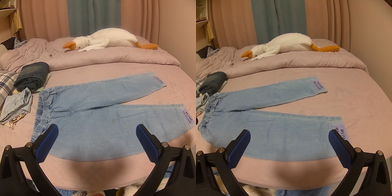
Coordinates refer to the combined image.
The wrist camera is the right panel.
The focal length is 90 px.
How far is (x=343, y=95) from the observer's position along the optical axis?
39.8cm

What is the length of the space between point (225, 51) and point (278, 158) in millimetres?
1435

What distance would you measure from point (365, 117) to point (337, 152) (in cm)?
32.9

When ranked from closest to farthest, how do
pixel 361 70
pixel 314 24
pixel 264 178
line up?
pixel 264 178 → pixel 361 70 → pixel 314 24

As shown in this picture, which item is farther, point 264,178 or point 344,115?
point 344,115

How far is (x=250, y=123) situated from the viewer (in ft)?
1.05

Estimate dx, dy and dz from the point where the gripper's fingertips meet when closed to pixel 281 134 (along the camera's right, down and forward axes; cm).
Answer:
(-3.7, 7.6, 16.0)

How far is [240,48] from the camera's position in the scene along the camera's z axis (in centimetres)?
118.0

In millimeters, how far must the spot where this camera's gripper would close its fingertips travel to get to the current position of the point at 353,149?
88

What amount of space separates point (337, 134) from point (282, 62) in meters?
0.62

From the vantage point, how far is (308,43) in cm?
68.7

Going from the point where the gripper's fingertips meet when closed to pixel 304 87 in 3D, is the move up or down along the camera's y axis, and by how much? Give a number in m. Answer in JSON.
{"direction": "up", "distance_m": 0.098}

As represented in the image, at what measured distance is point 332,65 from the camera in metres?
0.61

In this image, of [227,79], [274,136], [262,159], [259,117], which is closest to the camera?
[262,159]

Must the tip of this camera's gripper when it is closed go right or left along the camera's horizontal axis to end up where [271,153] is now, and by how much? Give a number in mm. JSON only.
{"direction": "left", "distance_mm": 64}

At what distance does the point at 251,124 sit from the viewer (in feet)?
1.04

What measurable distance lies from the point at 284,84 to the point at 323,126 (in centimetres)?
30.2

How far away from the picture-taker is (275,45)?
28.21 inches

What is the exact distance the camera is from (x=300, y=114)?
1.135 feet

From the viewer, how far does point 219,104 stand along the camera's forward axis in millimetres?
415

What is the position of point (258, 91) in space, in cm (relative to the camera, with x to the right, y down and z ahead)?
(-18.8, -3.5, 47.3)

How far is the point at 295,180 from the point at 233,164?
0.21 m

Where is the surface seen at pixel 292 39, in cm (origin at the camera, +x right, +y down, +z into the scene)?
(-0.5, -49.9, 68.9)

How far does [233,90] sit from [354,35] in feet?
5.44

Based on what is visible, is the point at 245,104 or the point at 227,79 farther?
the point at 227,79

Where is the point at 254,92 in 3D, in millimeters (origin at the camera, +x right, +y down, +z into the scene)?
(-213, -32, 471)

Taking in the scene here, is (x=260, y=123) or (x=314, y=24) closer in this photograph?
(x=260, y=123)
